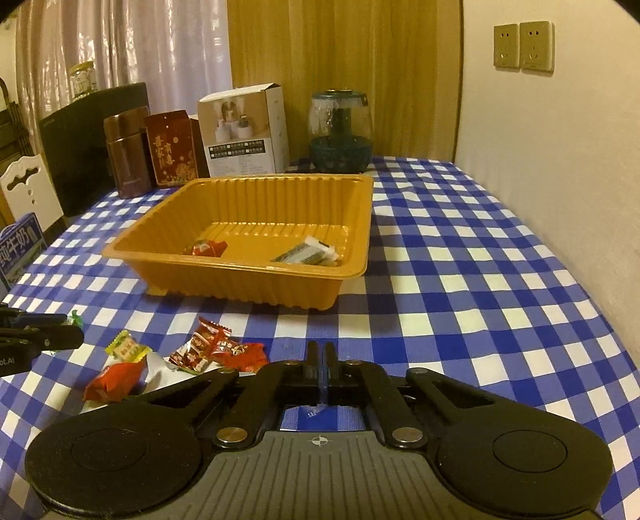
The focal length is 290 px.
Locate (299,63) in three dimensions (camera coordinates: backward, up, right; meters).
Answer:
(-0.506, 0.445, -0.043)

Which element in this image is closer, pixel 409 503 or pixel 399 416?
pixel 409 503

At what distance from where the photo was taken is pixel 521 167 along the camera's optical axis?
383 mm

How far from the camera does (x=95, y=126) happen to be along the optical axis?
60.3 cm

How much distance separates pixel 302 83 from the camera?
534 mm

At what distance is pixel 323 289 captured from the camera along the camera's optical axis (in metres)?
0.245

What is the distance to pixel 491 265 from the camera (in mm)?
316

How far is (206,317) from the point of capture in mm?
272

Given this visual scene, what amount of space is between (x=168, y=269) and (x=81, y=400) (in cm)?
15.5

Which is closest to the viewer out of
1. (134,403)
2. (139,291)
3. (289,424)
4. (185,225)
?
(134,403)

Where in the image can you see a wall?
(560, 120)

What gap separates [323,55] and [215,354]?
59.5 centimetres

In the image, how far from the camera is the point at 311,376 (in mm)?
94

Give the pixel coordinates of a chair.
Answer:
(24,188)

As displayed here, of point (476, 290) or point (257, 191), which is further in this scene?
point (257, 191)

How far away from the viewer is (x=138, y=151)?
0.508m

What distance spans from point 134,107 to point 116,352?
0.924m

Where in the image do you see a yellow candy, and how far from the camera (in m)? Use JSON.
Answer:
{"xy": [126, 348], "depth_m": 0.227}

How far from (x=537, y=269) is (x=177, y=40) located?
1701 mm

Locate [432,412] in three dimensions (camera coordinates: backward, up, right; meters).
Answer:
(-0.068, -0.035, 0.029)
